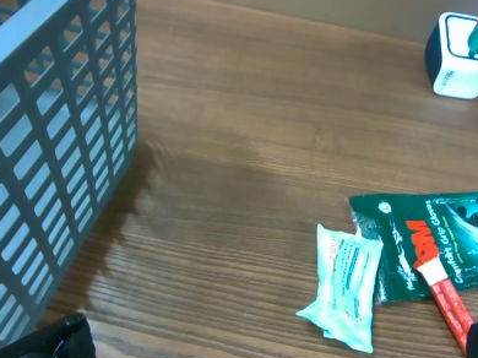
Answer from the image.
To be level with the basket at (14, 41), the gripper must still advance 12.9cm.
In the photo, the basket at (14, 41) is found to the left of the gripper.
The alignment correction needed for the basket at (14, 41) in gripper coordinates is 12.9cm to the left and 5.5cm up.
